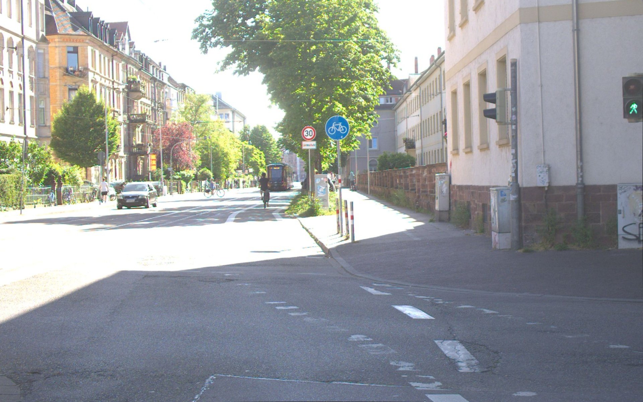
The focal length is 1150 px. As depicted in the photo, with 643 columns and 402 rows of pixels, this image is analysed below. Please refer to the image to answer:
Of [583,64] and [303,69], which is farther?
[303,69]

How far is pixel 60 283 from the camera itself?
16.7 meters

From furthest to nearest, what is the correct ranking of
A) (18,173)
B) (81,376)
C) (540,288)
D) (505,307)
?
(18,173) → (540,288) → (505,307) → (81,376)

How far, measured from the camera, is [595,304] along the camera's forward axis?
14168mm

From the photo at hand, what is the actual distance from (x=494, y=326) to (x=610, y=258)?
22.9ft

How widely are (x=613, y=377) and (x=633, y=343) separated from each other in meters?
1.58

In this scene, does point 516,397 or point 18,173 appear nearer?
point 516,397

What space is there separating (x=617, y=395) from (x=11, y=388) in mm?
4383

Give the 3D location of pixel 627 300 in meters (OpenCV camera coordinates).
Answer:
(3.83, 1.28, 14.26)

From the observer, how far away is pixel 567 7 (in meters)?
19.4

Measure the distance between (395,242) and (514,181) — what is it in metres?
3.65

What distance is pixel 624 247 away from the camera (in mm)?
19056

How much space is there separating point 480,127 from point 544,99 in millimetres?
8031

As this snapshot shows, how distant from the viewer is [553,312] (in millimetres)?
12938

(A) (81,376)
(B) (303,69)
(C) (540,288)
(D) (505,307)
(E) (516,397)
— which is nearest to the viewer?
(E) (516,397)

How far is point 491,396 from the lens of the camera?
27.3 ft

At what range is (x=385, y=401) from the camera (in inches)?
315

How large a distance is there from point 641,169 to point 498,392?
11.5 m

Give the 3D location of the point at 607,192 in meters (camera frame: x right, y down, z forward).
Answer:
(4.83, -0.07, 19.21)

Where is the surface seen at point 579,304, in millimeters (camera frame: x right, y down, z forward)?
(3213, 1313, 14165)

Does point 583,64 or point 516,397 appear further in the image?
point 583,64

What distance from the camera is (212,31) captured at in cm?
5713

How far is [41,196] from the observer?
64.9 metres
